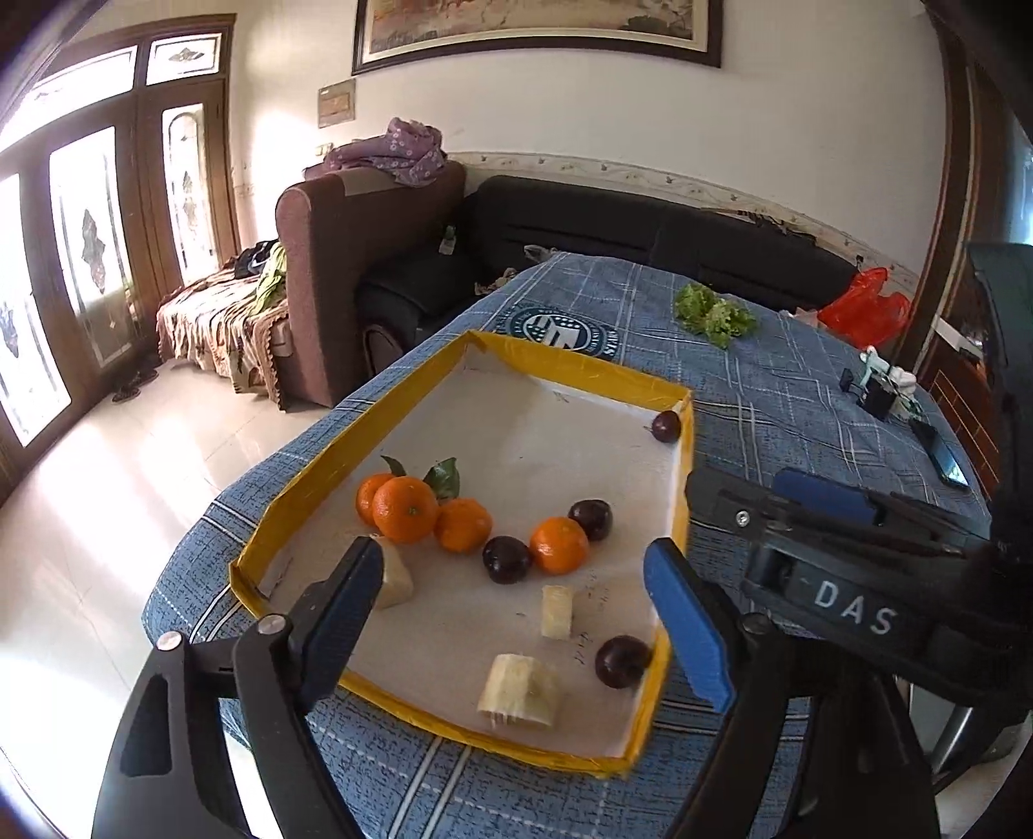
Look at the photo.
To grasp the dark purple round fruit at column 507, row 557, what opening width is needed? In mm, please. 26
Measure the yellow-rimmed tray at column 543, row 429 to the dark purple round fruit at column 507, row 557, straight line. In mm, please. 142
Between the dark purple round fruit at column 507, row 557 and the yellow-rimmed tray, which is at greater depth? yellow-rimmed tray
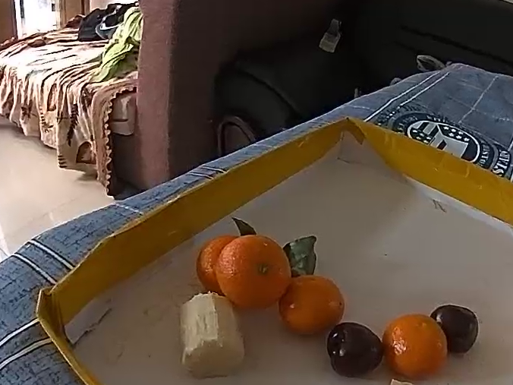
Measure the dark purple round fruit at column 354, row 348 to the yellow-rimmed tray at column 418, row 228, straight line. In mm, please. 152
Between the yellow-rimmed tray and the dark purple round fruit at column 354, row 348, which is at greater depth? yellow-rimmed tray
